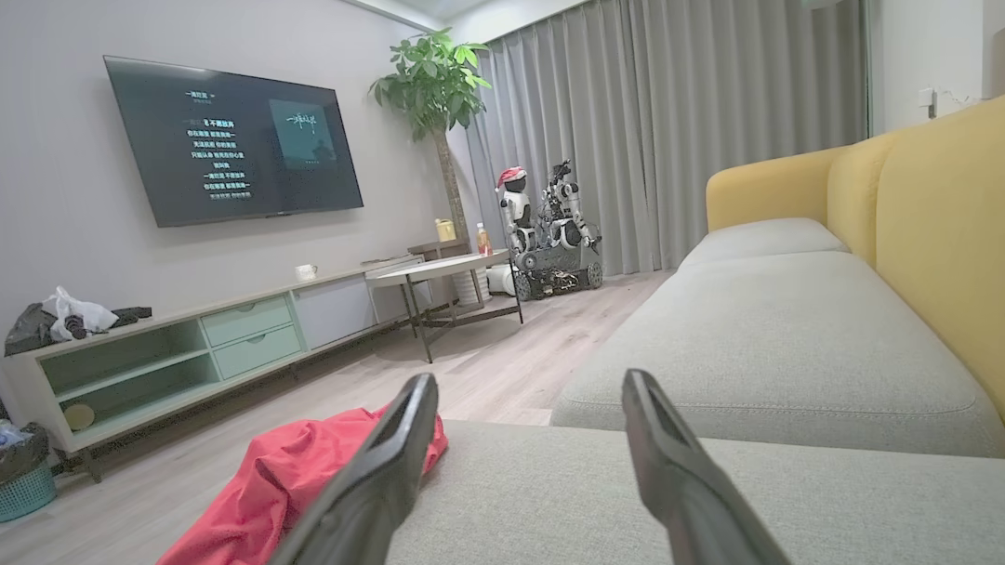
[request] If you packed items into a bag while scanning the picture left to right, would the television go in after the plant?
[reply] no
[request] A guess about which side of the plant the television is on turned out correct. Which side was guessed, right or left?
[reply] left
